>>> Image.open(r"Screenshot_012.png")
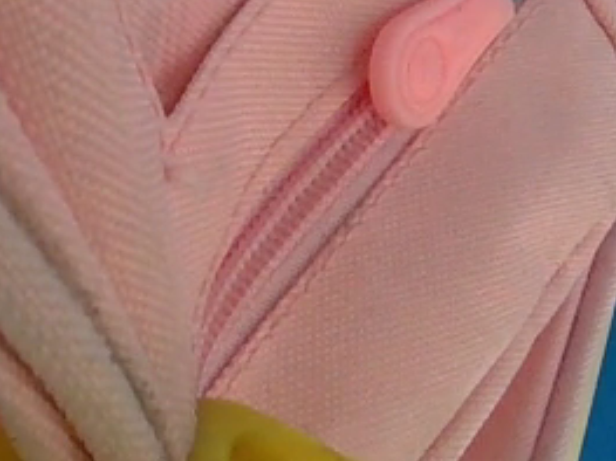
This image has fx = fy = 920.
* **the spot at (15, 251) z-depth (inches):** 2.5
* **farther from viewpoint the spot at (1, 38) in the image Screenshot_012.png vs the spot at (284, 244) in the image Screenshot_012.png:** spot at (284, 244) in the image Screenshot_012.png
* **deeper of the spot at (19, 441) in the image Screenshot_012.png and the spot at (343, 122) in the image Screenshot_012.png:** spot at (343, 122) in the image Screenshot_012.png
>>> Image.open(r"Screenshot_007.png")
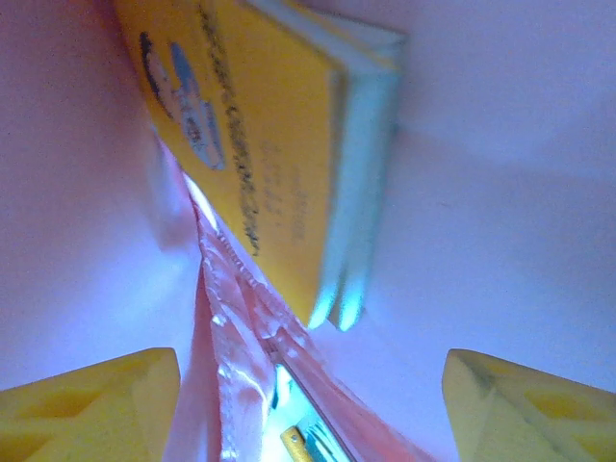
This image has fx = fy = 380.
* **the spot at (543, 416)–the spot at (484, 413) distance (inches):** 0.6
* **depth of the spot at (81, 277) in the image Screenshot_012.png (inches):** 2.7
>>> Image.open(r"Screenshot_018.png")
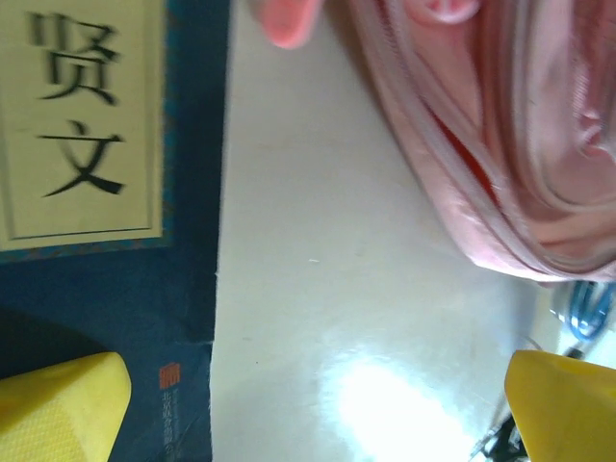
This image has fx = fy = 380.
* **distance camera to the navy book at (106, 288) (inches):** 3.7
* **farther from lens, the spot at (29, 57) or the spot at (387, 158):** spot at (387, 158)
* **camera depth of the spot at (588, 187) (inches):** 6.8
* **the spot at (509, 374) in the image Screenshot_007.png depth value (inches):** 3.0
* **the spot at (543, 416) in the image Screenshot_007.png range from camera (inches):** 2.4
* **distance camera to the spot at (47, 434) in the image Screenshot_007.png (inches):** 2.3
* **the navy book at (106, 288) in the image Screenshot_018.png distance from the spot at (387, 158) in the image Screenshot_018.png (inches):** 4.3
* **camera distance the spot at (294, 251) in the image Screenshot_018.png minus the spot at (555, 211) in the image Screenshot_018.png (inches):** -1.7
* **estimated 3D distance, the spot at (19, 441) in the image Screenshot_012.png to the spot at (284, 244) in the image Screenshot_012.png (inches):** 3.1
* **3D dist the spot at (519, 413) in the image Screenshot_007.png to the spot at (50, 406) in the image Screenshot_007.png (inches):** 3.3
